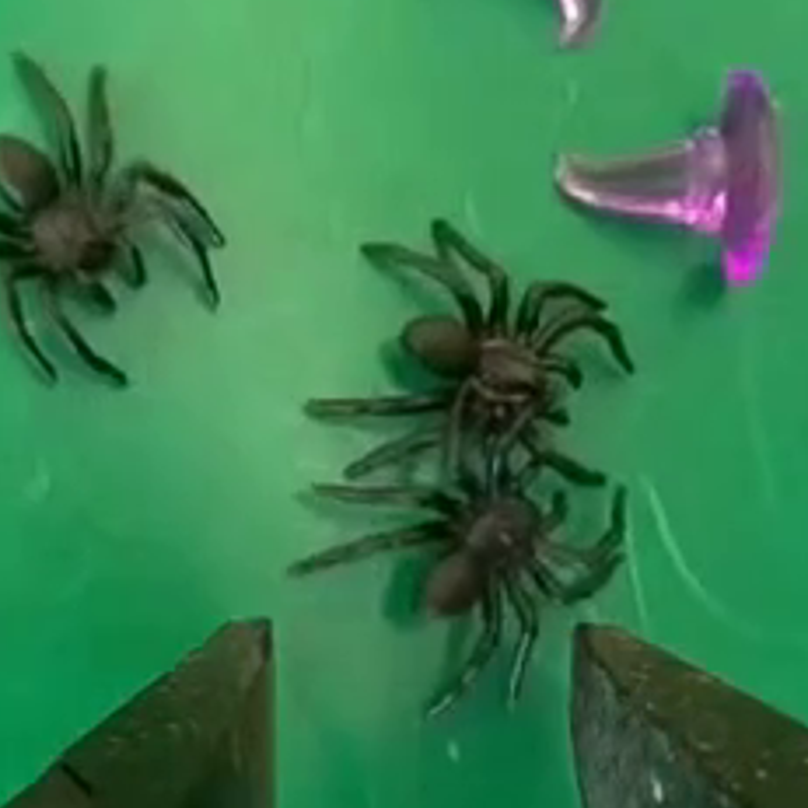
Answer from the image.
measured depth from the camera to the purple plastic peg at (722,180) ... 5 inches.
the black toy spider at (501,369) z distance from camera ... 5 inches.
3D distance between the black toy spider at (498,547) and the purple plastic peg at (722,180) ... 2 inches.
